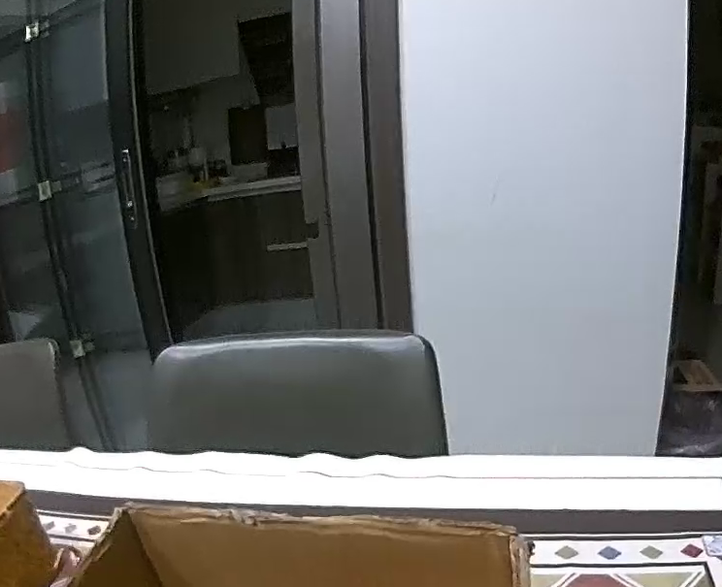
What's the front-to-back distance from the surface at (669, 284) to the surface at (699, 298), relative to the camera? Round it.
around 194 cm

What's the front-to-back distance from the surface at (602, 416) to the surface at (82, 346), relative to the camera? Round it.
around 43 cm

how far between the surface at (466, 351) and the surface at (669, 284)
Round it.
around 49 cm

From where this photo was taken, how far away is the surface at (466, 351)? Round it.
around 136 cm

